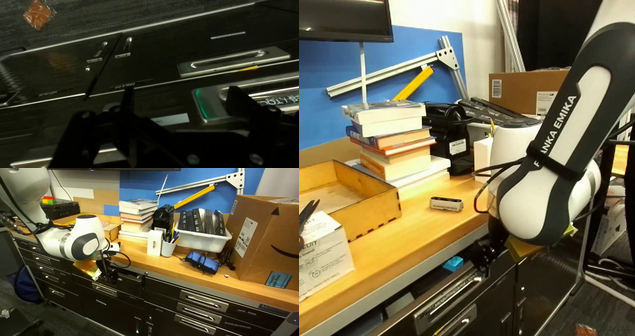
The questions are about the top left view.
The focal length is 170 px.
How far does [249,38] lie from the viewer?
15.28 inches

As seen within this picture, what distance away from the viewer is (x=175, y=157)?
6.9 cm

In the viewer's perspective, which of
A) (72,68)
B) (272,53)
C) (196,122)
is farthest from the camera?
(72,68)

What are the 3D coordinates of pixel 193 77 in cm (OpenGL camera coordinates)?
(7.6, 1.3, -30.0)

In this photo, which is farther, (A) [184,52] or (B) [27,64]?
(B) [27,64]

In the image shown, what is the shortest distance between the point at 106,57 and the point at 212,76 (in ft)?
0.948

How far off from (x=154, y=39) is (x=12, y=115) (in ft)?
1.266

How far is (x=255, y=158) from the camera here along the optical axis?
0.068 meters

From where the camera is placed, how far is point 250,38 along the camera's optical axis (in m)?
0.387

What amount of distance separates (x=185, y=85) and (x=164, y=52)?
166 mm

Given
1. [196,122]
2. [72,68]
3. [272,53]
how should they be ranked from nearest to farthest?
[196,122] < [272,53] < [72,68]

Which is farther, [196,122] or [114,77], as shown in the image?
[114,77]

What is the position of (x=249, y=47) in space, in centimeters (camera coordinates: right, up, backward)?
(20.3, 7.6, -35.0)

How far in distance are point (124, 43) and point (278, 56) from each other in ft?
1.299

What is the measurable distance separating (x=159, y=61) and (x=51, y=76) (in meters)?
0.272

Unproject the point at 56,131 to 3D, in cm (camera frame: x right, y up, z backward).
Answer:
(-13.6, -6.7, -24.7)

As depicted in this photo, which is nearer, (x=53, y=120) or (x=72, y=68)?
(x=53, y=120)

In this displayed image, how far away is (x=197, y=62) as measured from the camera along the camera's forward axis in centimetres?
33.7

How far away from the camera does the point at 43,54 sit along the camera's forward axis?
634mm

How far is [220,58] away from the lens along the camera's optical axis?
13.22 inches

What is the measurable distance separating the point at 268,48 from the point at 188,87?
18.7 cm

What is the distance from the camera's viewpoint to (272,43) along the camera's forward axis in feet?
1.134

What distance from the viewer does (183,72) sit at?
31.4 cm
